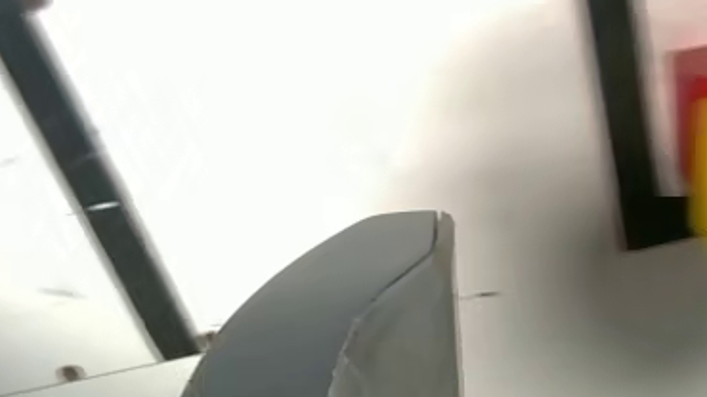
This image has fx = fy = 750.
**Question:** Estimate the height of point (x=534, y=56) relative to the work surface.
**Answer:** Relative to the work surface, the height of point (x=534, y=56) is 0.0cm.

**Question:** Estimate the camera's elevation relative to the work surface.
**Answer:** The lens's height over the work surface is 25.0cm.

